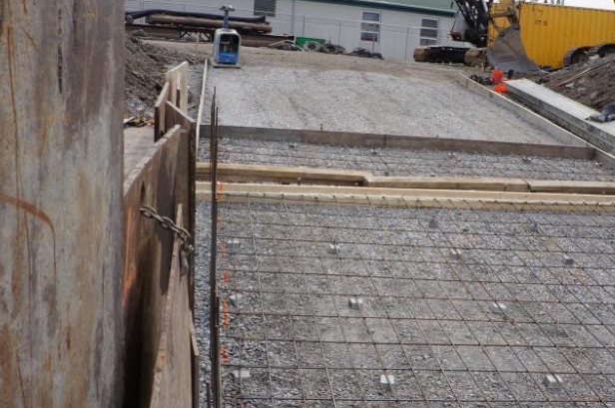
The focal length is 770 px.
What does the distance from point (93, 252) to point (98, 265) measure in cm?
6

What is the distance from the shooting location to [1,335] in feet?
3.55

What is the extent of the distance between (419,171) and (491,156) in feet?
4.16

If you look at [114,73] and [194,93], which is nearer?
[114,73]

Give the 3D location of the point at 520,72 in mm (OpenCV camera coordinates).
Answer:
(4674, -2892, 16725)

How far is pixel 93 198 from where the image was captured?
156cm

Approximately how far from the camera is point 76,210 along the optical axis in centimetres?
144

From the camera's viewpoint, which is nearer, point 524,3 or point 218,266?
point 218,266

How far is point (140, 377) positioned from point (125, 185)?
666 mm

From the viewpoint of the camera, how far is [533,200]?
6494 millimetres

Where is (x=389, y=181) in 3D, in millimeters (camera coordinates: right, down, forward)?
(716, -199, 6673)

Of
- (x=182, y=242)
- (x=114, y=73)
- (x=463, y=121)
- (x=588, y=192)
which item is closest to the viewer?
(x=114, y=73)

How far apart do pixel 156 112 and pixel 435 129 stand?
20.2 feet

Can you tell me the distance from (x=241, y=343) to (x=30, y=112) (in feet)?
9.80

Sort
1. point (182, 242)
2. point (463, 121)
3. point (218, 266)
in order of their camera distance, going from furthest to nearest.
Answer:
point (463, 121) > point (218, 266) > point (182, 242)

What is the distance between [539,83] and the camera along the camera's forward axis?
14.4m

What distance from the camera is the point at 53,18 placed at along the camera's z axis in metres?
1.27

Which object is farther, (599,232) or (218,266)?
(599,232)

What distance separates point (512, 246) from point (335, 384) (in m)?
2.38

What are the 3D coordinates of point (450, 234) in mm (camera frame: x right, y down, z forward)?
(1084, 234, 5781)

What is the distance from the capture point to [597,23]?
18.1 metres

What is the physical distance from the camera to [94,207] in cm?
157

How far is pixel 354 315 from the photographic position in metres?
4.45
